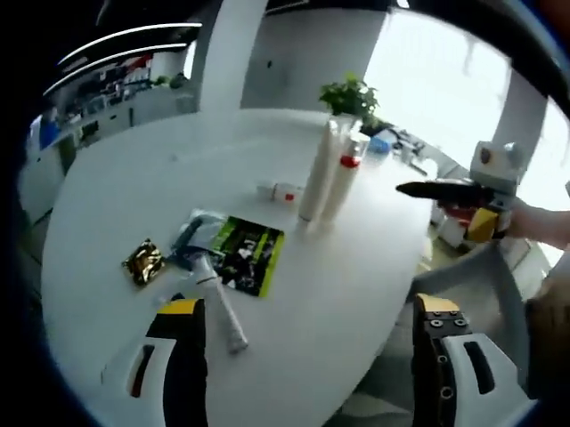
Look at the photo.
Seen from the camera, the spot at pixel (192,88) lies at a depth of 1851 millimetres.
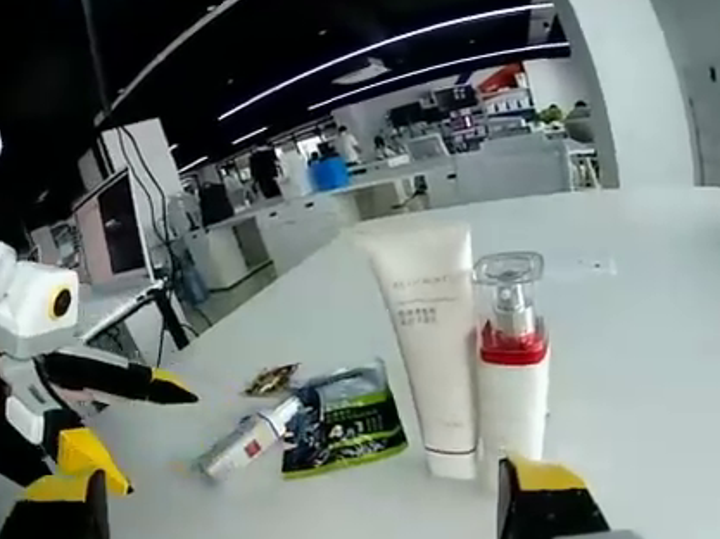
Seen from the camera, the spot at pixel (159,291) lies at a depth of 599 millimetres.
